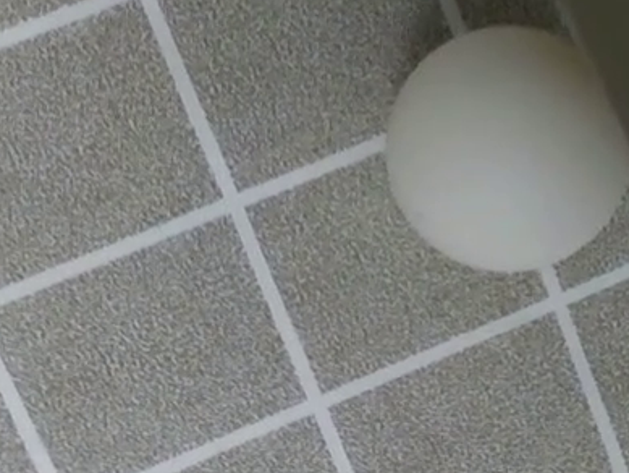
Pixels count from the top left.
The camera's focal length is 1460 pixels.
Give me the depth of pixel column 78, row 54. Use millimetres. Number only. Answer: 244
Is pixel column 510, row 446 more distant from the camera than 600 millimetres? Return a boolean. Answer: False
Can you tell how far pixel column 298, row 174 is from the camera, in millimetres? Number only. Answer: 252
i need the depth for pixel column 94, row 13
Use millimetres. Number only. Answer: 244
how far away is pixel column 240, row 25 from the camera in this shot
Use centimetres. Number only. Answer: 24.7
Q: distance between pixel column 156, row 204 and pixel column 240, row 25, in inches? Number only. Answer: 1.3
